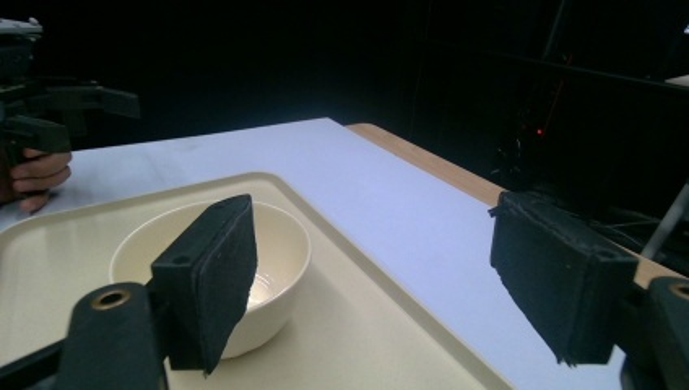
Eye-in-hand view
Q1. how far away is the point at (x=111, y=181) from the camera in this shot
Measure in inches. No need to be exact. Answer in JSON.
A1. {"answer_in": 17}

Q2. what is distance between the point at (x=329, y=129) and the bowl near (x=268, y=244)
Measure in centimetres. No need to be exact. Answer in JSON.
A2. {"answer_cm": 37}

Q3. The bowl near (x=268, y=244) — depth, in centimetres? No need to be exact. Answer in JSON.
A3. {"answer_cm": 29}

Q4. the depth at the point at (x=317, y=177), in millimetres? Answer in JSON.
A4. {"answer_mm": 462}

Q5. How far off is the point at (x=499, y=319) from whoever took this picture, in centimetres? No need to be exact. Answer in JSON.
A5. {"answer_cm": 28}

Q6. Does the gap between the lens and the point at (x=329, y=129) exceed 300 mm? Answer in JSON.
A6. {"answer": true}

